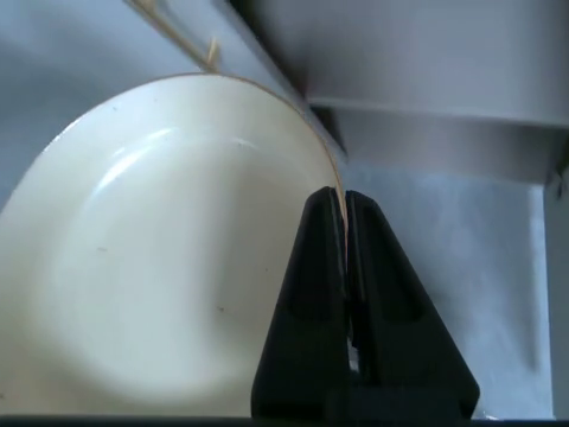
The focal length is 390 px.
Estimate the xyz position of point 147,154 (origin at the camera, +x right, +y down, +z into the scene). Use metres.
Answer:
(-0.058, -0.025, 0.170)

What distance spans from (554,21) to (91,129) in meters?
0.513

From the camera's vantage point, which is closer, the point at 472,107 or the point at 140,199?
the point at 140,199

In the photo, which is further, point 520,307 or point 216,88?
point 520,307

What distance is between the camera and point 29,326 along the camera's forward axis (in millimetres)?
152

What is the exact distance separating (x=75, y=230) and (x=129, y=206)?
24mm

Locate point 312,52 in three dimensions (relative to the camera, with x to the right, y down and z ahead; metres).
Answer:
(0.041, -0.230, 0.547)

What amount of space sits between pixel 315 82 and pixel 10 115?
0.472 m

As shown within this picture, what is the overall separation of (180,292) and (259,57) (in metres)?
0.342

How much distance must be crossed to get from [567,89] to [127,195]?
47.1 centimetres

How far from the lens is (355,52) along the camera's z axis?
523 mm

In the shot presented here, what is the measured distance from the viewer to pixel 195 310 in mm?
153

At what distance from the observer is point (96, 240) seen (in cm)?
16.7

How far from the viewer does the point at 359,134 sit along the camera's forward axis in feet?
2.510

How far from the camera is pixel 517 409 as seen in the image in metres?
0.686

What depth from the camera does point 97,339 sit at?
0.156 meters

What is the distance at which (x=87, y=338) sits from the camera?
15.6cm

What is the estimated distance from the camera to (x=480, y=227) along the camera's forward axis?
0.753m

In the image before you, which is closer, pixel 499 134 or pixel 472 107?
pixel 472 107

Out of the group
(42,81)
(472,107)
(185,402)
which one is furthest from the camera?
(42,81)

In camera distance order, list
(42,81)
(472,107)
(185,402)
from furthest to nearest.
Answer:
(42,81)
(472,107)
(185,402)

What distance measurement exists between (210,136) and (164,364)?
92mm

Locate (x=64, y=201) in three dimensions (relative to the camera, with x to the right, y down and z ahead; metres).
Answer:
(-0.091, -0.005, 0.166)
